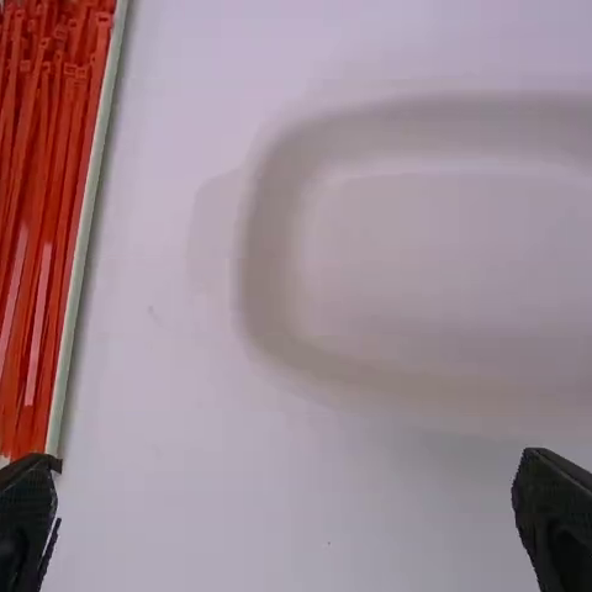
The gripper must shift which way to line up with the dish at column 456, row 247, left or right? right
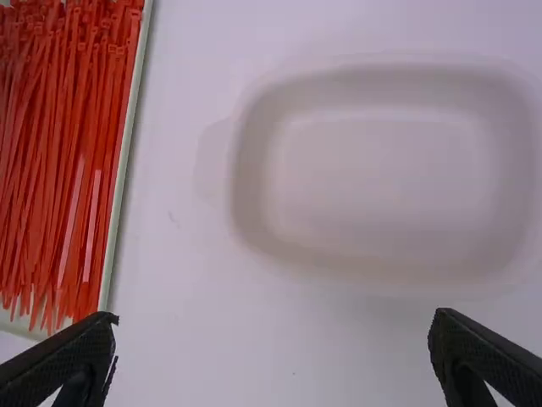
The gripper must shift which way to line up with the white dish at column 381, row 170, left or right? right
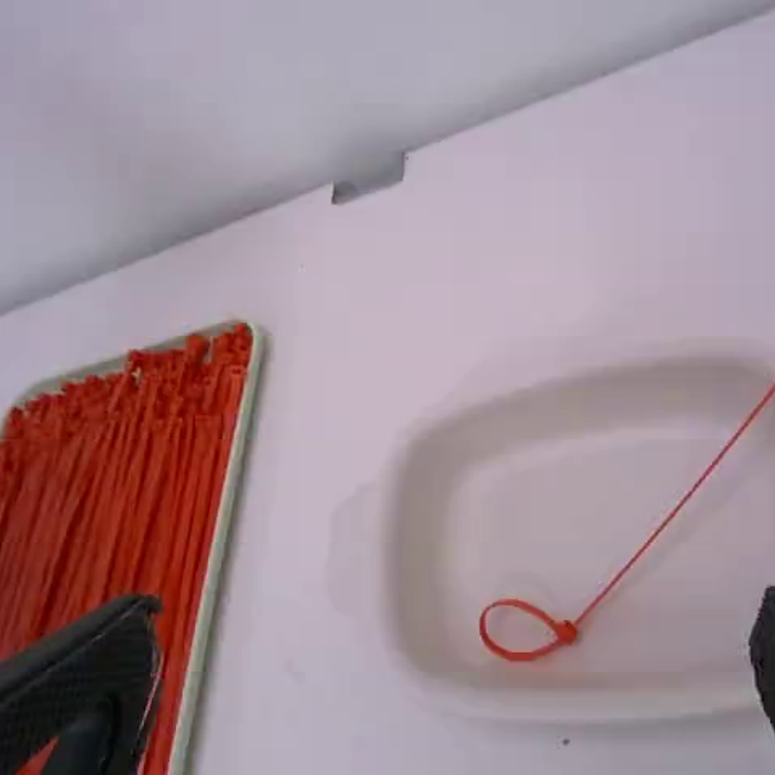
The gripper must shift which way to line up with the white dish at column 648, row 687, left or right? right
